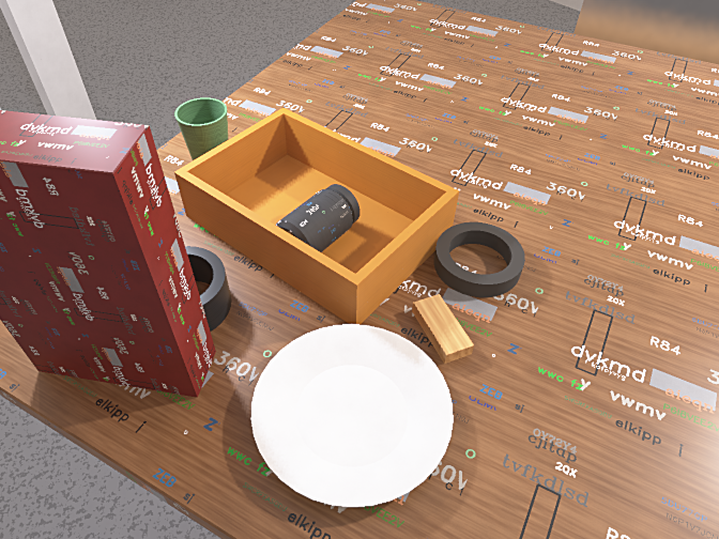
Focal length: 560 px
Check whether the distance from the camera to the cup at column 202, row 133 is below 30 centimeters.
no
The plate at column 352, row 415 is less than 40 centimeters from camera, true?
no
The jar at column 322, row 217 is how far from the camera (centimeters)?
roughly 67.3 centimeters
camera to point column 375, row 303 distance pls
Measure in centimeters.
roughly 64.4 centimeters
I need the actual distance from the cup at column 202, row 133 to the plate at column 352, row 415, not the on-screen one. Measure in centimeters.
roughly 43.7 centimeters
